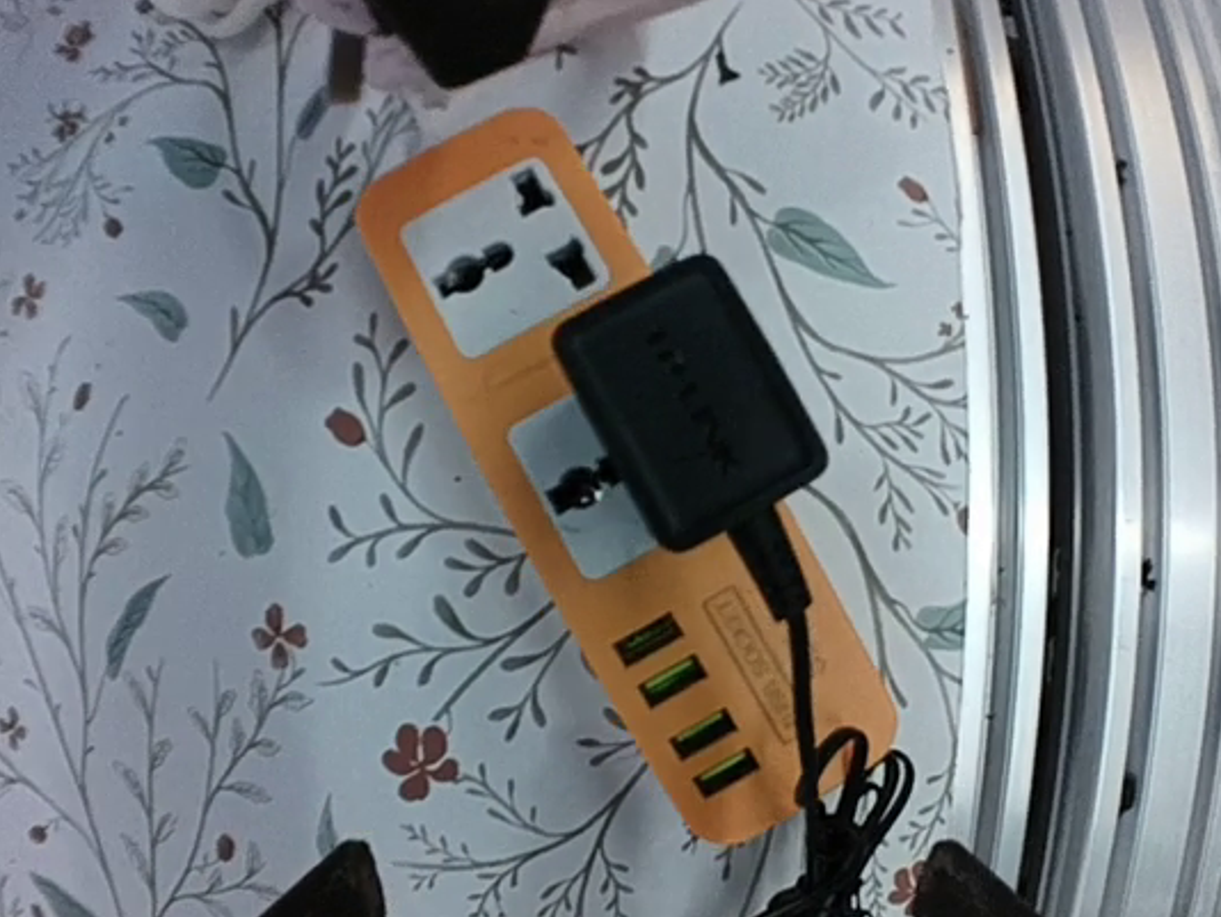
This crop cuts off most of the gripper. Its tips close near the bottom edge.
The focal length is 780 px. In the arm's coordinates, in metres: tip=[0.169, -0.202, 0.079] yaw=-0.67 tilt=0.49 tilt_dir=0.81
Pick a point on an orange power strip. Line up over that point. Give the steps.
Orange power strip: pixel (682, 643)
Going straight down, the gripper lands at: (637, 771)
Offset right in the image ≈ 0.009 m
Offset up in the image ≈ 0.026 m
Image right, in the arm's axes = (cos(yaw), sin(yaw)) = (cos(-0.67), sin(-0.67)) = (0.784, -0.621)
Image up, in the arm's axes = (-sin(yaw), cos(yaw)) = (0.621, 0.784)
Move = offset right × image right + offset up × image up = 0.009 × (0.784, -0.621) + 0.026 × (0.621, 0.784) = (0.023, 0.015) m
New position = tip + move = (0.169, -0.202) + (0.023, 0.015) = (0.192, -0.187) m
Distance to move = √(0.023² + 0.015²) = 0.027 m
Lined up before moving (within 0.02 m)? 0.027 ≥ 0.02, so no
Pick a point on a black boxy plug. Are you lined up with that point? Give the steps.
Black boxy plug: pixel (687, 396)
Going straight down, the gripper lands at: (637, 771)
Offset right in the image ≈ 0.005 m
Offset up in the image ≈ 0.065 m
Image right, in the arm's axes = (cos(yaw), sin(yaw)) = (cos(-0.67), sin(-0.67)) = (0.784, -0.621)
Image up, in the arm's axes = (-sin(yaw), cos(yaw)) = (0.621, 0.784)
Move = offset right × image right + offset up × image up = 0.005 × (0.784, -0.621) + 0.065 × (0.621, 0.784) = (0.044, 0.048) m
New position = tip + move = (0.169, -0.202) + (0.044, 0.048) = (0.213, -0.154) m
Distance to move = √(0.044² + 0.048²) = 0.065 m
Lined up (within 0.02 m)? 0.065 ≥ 0.02, so no
